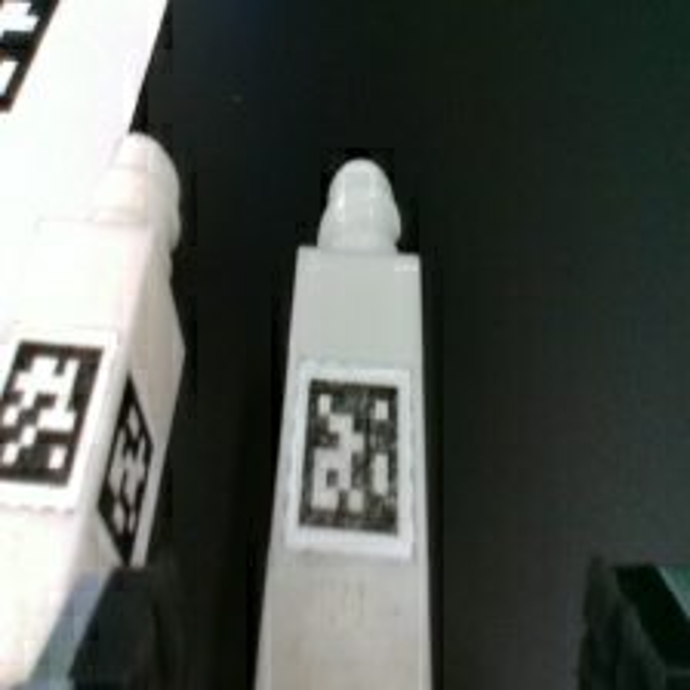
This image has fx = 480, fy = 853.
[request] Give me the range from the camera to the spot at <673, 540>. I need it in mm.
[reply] About 126 millimetres
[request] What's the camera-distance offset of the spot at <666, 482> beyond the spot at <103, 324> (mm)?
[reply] About 21 millimetres
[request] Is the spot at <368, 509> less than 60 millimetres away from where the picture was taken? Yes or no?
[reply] No
